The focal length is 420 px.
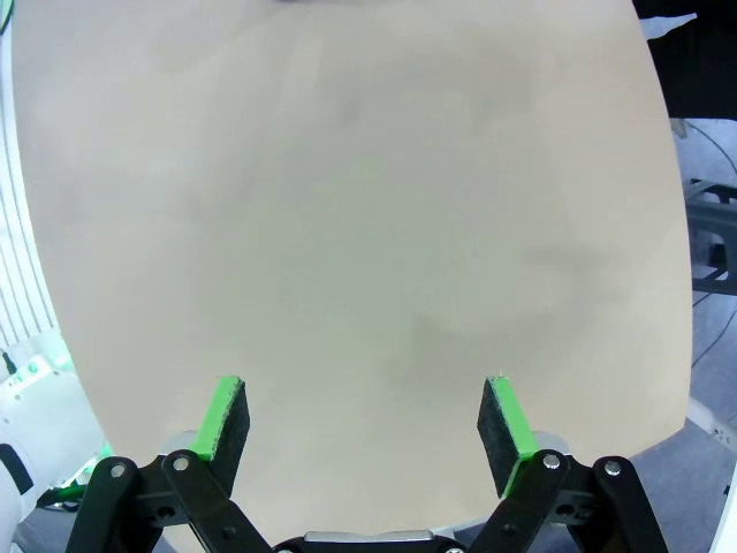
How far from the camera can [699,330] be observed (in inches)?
50.30

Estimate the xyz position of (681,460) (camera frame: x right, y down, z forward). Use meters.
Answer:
(1.442, 0.815, 1.410)

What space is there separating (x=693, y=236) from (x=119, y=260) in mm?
1664

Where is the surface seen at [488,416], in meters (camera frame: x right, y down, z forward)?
(0.037, 0.042, 0.123)

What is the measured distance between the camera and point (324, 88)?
0.933ft

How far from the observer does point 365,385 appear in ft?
1.089

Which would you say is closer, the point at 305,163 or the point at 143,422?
the point at 305,163

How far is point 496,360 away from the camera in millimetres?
332

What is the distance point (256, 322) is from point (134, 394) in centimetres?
14.4

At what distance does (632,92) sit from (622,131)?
4.2 cm

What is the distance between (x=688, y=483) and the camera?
1.449 metres

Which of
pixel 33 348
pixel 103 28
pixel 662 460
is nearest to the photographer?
pixel 103 28

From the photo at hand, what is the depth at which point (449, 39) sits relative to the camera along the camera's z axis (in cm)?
27.9

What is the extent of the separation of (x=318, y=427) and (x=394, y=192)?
20.3 centimetres

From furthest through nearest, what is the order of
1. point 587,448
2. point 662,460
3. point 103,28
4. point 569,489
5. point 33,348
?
point 662,460
point 33,348
point 587,448
point 103,28
point 569,489

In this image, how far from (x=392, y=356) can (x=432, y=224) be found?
109 mm

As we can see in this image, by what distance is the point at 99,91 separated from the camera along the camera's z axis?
0.895ft

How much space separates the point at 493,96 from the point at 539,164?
0.065 meters

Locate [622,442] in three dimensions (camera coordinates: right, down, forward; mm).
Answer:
(265, 167, 358)

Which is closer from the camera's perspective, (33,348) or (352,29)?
(352,29)

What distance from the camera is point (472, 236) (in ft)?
1.020

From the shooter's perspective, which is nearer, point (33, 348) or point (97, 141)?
point (97, 141)

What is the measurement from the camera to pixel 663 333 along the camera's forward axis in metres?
0.335
